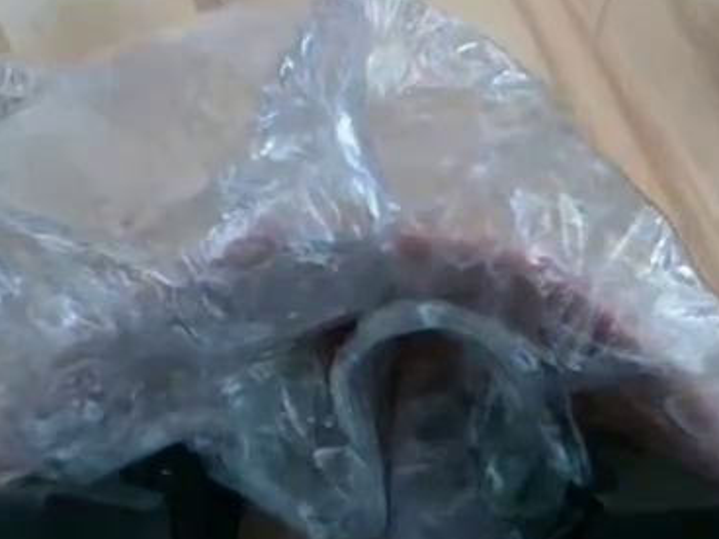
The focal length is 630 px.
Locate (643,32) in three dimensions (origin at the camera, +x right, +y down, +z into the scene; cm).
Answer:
(5.3, -4.5, 12.5)

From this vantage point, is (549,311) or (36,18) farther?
(36,18)

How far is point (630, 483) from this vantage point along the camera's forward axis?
0.208 ft

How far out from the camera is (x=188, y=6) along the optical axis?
0.115 meters

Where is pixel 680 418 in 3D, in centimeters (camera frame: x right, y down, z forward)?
(3.9, 1.8, 8.3)

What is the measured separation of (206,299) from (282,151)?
25mm

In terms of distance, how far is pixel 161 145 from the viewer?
102 millimetres

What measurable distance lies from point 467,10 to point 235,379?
0.271ft

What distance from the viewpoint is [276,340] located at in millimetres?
84

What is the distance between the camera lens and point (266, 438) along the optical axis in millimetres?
80

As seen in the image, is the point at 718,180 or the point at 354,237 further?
the point at 718,180

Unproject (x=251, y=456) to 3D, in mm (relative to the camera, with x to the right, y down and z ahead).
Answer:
(-14, 24, 80)

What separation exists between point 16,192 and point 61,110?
1.9cm

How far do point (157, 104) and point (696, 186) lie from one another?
0.333 feet

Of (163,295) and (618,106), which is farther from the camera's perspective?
(618,106)

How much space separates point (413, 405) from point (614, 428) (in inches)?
1.00

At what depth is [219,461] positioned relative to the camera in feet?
0.243

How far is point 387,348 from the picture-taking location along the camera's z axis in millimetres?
83

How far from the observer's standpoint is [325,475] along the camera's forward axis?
8.1cm

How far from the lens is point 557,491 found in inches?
2.59

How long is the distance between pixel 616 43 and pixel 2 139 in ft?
0.374
